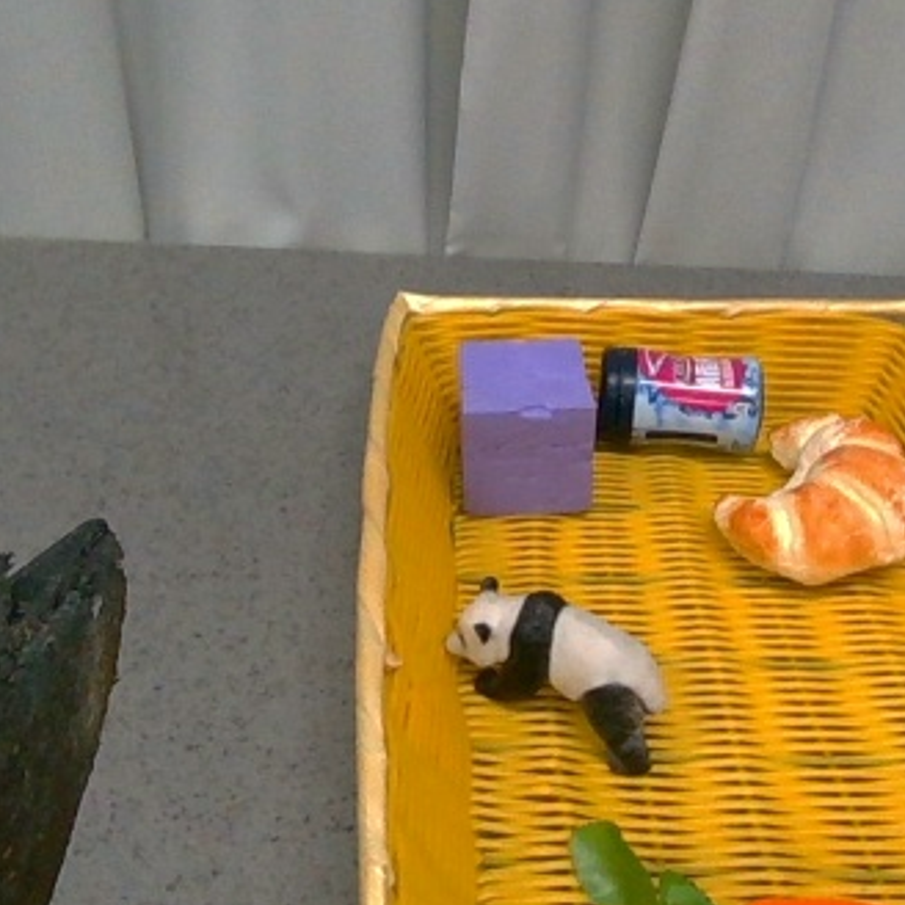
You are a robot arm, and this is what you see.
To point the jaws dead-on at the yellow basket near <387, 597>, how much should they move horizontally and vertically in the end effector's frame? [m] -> left by 0.040 m, down by 0.196 m
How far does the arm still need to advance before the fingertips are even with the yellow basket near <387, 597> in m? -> 0.212 m
